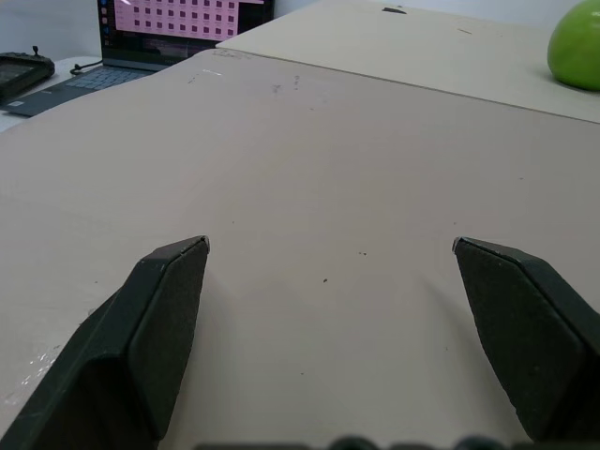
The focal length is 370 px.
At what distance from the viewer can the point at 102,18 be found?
73.7 centimetres

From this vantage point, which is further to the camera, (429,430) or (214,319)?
(214,319)

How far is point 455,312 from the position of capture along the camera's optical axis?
0.11 m

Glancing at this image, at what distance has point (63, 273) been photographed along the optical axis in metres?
0.11

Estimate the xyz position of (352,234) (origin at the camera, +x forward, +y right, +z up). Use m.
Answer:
(0.141, 0.020, -0.003)

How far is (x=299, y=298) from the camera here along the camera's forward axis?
0.377 ft

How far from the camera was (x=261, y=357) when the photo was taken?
9.8cm

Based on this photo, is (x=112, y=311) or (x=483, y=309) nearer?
(x=112, y=311)

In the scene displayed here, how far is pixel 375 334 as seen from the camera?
106 mm

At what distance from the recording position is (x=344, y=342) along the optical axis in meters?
0.10

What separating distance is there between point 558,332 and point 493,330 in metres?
0.02

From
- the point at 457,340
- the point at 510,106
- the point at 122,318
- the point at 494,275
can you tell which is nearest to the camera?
the point at 122,318

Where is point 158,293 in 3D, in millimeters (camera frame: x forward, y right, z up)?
(67, -26, -12)

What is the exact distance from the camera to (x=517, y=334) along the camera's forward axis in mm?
74

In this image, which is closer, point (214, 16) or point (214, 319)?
point (214, 319)

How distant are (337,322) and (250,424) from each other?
3.7 centimetres

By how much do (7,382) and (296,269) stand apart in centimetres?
8.2

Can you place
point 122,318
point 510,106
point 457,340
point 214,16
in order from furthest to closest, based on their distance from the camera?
point 214,16, point 510,106, point 457,340, point 122,318

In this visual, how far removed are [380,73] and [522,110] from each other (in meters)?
0.11

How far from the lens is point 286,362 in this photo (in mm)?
98

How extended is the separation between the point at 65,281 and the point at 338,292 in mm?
84

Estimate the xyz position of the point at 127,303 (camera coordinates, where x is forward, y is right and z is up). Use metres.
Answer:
(0.064, -0.030, -0.014)
